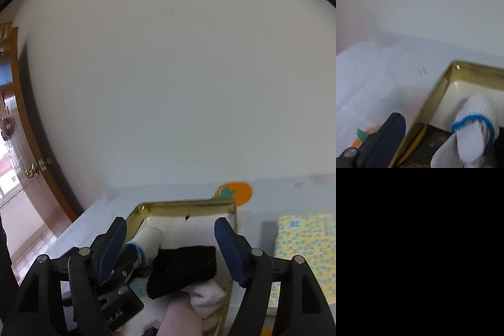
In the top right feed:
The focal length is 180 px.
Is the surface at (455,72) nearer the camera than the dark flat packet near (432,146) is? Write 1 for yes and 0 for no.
0
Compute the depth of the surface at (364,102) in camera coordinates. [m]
Around 0.269 metres.
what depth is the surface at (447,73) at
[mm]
Depth: 249 millimetres.
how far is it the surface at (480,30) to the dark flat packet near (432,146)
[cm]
They're about 28.6 centimetres apart.
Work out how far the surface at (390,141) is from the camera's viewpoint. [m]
Somewhere near 0.096 metres.
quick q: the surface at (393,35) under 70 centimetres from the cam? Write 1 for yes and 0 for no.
1
